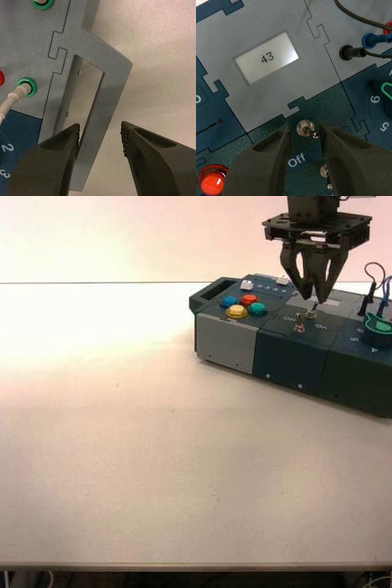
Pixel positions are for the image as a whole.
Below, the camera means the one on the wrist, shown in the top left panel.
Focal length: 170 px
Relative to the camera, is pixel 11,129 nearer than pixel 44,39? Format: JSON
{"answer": false}
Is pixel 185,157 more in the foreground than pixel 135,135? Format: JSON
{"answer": true}
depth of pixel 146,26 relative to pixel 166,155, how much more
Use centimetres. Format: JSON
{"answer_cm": 9.4}
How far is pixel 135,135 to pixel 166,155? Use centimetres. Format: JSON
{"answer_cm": 2.8}
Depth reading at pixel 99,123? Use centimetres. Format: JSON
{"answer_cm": 12.8}
